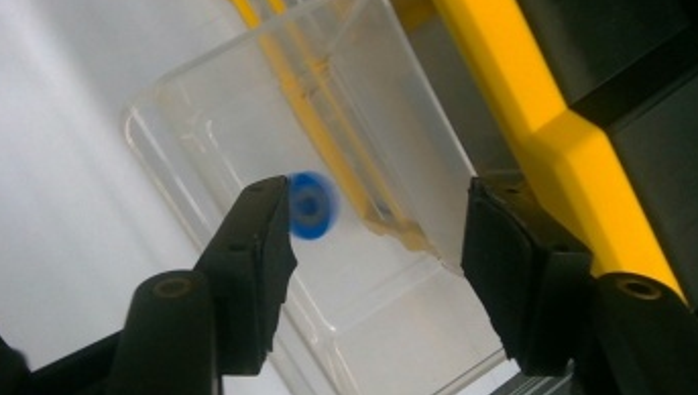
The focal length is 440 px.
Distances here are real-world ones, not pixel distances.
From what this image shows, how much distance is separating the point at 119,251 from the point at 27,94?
5.82 inches

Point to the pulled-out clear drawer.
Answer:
(320, 263)

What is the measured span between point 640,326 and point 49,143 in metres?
0.423

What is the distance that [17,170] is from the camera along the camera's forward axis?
1.176ft

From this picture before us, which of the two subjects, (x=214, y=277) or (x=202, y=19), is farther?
(x=202, y=19)

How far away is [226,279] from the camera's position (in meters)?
0.076

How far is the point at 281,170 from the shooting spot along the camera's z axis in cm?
40.8

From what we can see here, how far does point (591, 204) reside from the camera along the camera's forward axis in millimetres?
116

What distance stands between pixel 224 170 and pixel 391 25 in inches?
11.67

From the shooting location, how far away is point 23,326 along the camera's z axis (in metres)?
0.366

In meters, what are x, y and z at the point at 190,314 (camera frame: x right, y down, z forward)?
(-0.024, 0.018, 0.065)

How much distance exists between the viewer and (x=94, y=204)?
1.227 feet

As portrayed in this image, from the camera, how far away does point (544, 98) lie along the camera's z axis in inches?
4.69

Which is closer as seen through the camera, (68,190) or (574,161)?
(574,161)

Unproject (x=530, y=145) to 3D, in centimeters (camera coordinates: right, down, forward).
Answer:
(4.9, -1.4, 12.0)

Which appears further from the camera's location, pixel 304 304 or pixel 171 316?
pixel 304 304

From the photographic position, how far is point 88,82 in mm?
367

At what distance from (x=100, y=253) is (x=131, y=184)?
65 mm
